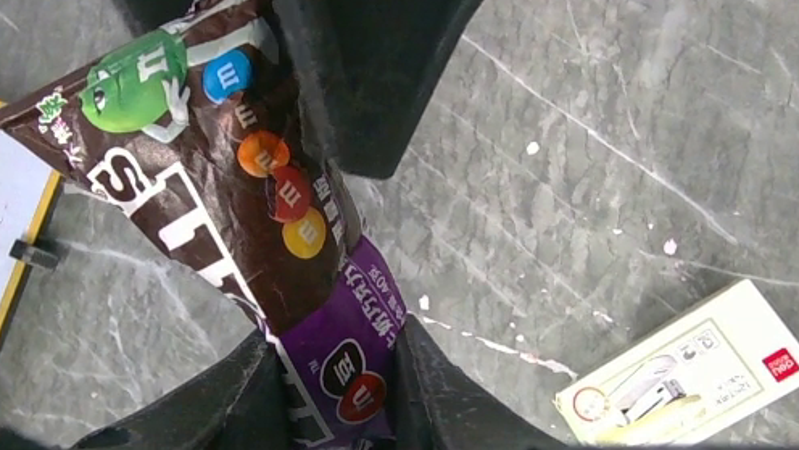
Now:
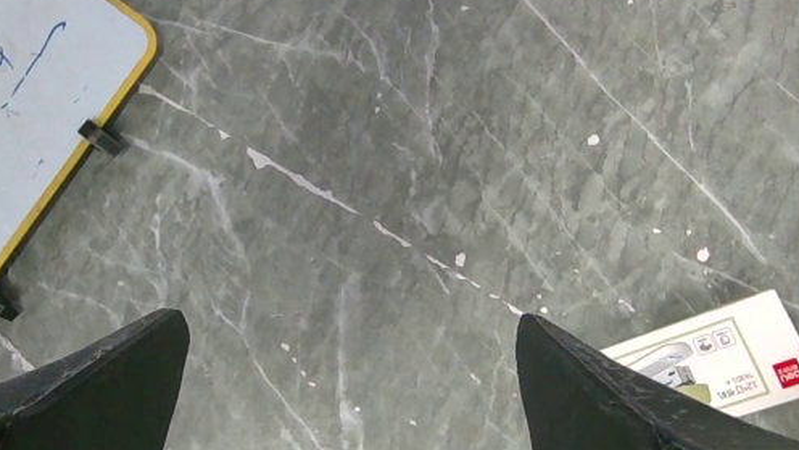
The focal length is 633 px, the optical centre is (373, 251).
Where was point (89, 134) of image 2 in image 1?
[21, 255]
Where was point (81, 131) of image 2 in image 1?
[12, 254]
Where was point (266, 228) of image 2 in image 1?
[223, 309]
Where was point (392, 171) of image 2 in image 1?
hidden
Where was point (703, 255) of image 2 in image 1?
[670, 247]
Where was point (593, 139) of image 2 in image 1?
[532, 147]
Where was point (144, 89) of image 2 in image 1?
[68, 189]
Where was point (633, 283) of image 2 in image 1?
[605, 291]
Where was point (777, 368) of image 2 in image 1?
[767, 362]
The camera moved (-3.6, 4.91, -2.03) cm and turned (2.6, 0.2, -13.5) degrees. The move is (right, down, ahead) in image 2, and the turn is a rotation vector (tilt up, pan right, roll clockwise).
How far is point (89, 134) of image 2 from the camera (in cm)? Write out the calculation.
Same point in image 1: (21, 255)
Lens distortion: small
Corrected for the turn = (21, 255) rotated by (-2.6, -0.2, 13.5) degrees = (24, 201)
Parallax in y = 201 − 134 = 67 px
Pixels from centre = 201 − 251 = -50 px
Depth = (focal length × move down − pixels from centre × move ahead) ÷ parallax = (633 × 4.91 − (-50) × (-2.03)) ÷ 67 = (3108.03 − 101.5) ÷ 67 = 3006.53 ÷ 67 = 44.9 cm
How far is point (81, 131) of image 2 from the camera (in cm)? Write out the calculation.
Same point in image 1: (12, 254)
Lens distortion: small
Corrected for the turn = (12, 254) rotated by (-2.6, -0.2, 13.5) degrees = (16, 198)
Parallax in y = 198 − 131 = 67 px
Pixels from centre = 198 − 251 = -53 px
Depth = (focal length × move down − pixels from centre × move ahead) ÷ parallax = (633 × 4.91 − (-53) × (-2.03)) ÷ 67 = (3108.03 − 107.59) ÷ 67 = 3000.44 ÷ 67 = 44.8 cm
